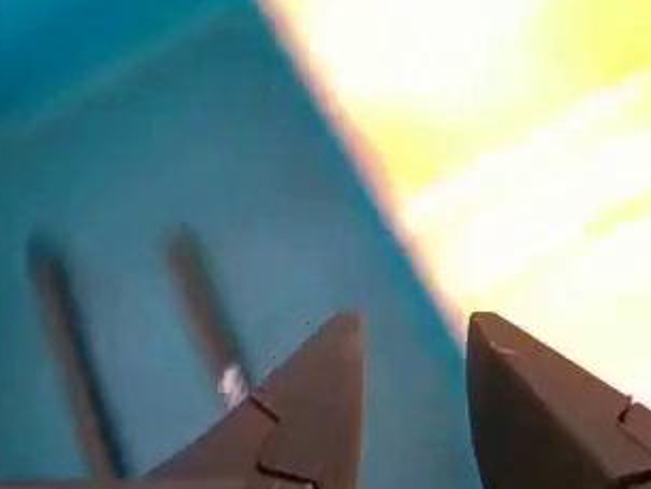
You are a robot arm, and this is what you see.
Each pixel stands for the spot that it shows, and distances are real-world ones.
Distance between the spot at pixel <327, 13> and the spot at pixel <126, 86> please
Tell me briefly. Straight line: 9.0 cm.
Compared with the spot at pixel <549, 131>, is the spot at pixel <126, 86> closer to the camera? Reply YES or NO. NO
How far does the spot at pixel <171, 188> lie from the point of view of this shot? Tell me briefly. 27.6 cm.
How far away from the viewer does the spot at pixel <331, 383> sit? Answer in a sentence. The camera is 8.2 cm from the spot at pixel <331, 383>.
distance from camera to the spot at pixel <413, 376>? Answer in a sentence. It's 23.7 cm away.
